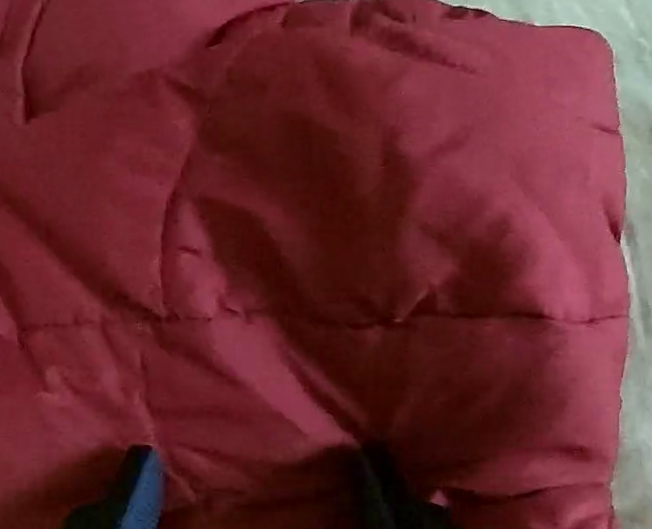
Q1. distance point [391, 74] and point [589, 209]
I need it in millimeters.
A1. approx. 48 mm

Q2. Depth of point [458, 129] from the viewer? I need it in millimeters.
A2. approx. 99 mm

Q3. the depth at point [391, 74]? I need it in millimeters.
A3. approx. 101 mm

